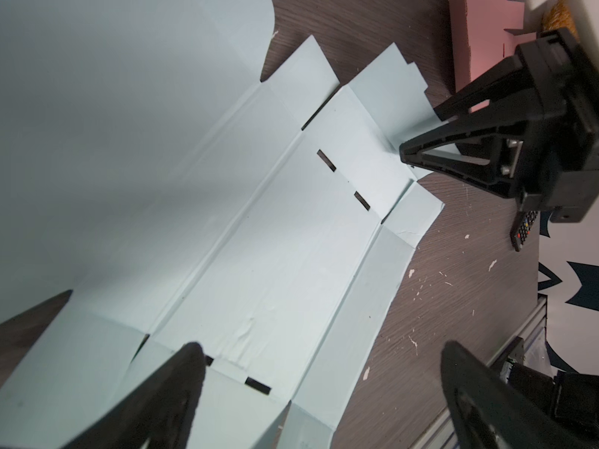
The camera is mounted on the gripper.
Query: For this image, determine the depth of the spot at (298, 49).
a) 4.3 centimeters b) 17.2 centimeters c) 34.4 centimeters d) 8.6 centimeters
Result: b
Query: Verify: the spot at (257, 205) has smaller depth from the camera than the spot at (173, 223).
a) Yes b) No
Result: b
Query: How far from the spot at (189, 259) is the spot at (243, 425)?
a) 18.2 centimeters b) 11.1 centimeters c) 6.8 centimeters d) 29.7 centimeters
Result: b
